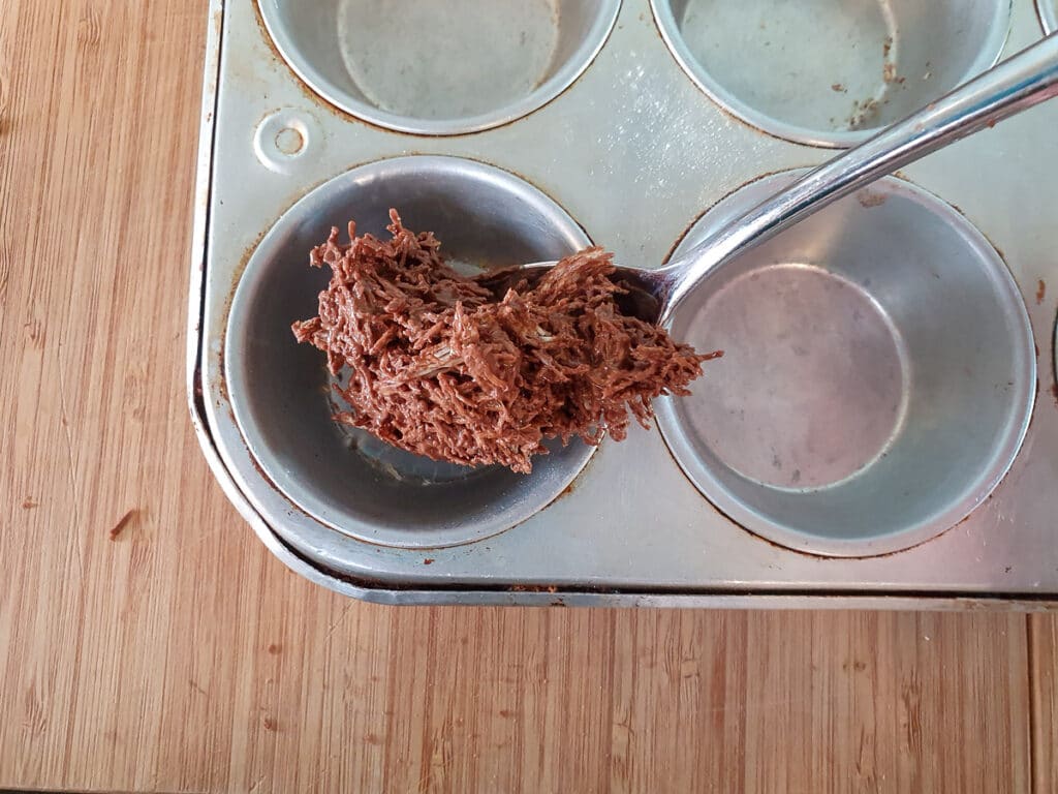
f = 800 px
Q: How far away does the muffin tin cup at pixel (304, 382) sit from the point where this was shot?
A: The muffin tin cup at pixel (304, 382) sits about 6.2 in away.
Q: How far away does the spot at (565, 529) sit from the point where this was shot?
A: The spot at (565, 529) sits about 5.6 in away.
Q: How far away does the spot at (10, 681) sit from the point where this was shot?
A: The spot at (10, 681) sits about 6.5 in away.
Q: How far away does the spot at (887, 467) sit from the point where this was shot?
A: The spot at (887, 467) sits about 6.6 in away.
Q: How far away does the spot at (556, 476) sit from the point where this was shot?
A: The spot at (556, 476) sits about 5.6 in away.
